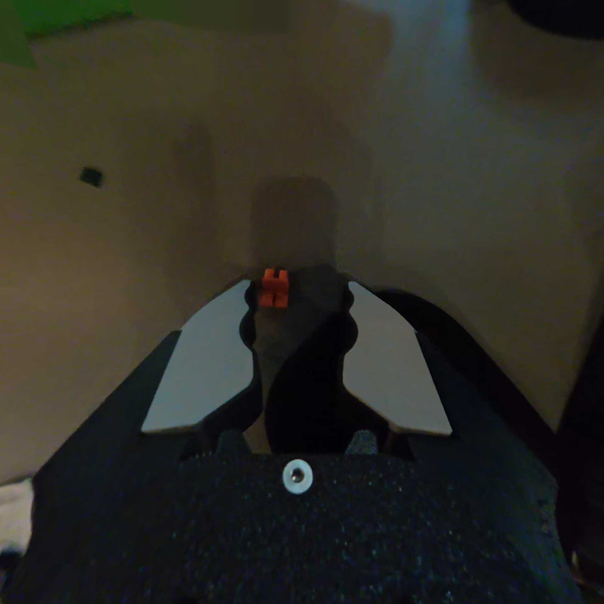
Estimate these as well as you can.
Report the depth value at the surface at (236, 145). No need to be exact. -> The camera is separated from the surface at (236, 145) by 14 centimeters.
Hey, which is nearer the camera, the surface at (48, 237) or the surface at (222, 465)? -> The nearer to the camera, of the surface at (48, 237) and the surface at (222, 465), is the surface at (222, 465).
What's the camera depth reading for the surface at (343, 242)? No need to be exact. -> The surface at (343, 242) is at a depth of 15 centimeters.
